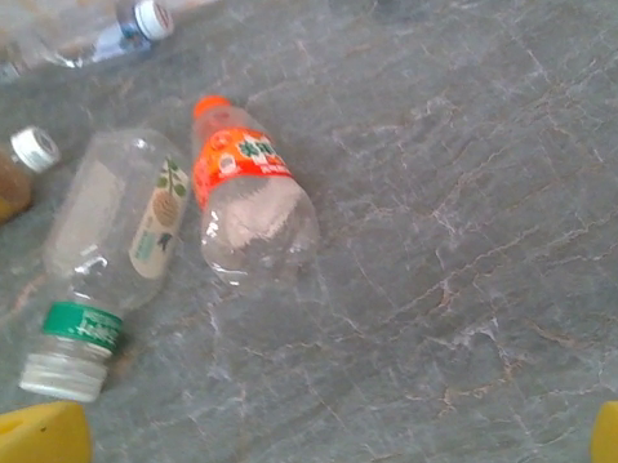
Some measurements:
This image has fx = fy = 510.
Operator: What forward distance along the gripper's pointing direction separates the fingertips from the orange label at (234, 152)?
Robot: Approx. 20.7 centimetres
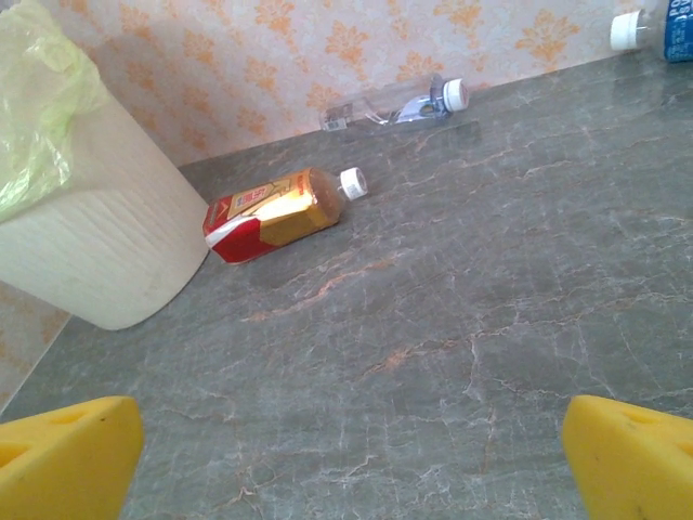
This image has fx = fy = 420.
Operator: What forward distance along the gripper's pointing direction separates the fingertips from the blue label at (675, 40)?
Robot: Approx. 32.6 centimetres
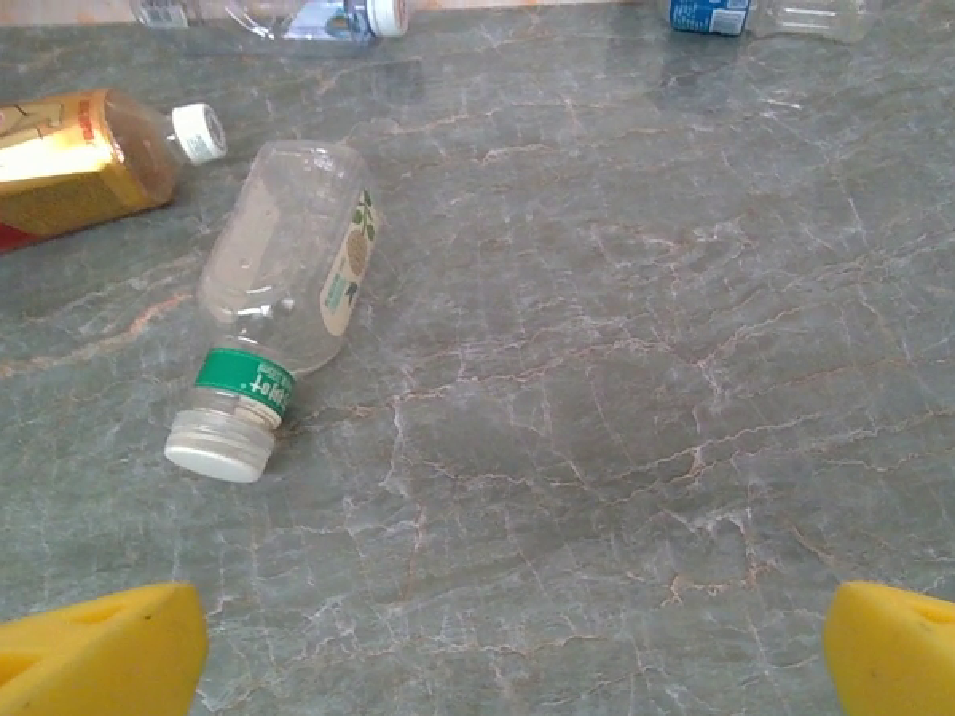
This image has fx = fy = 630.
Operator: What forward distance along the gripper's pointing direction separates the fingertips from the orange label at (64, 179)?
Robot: Approx. 27.1 centimetres
